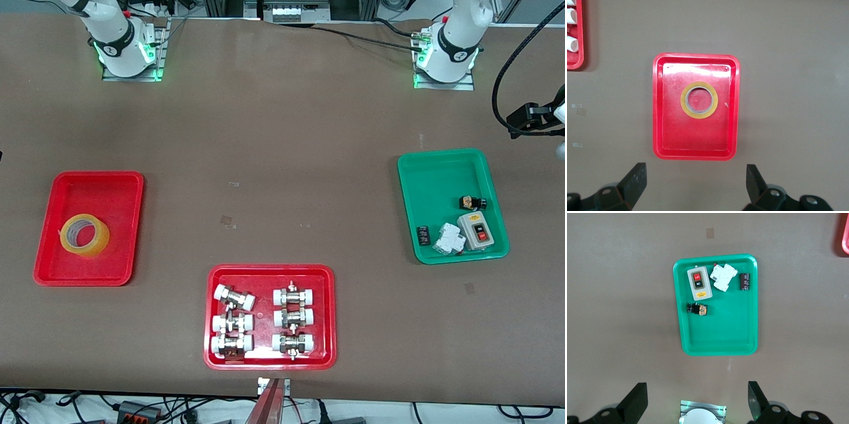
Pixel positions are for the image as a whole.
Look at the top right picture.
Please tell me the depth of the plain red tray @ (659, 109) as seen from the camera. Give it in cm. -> 53.9 cm
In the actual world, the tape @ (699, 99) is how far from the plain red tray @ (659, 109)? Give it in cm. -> 12.9 cm
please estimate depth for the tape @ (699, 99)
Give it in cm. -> 55.3 cm
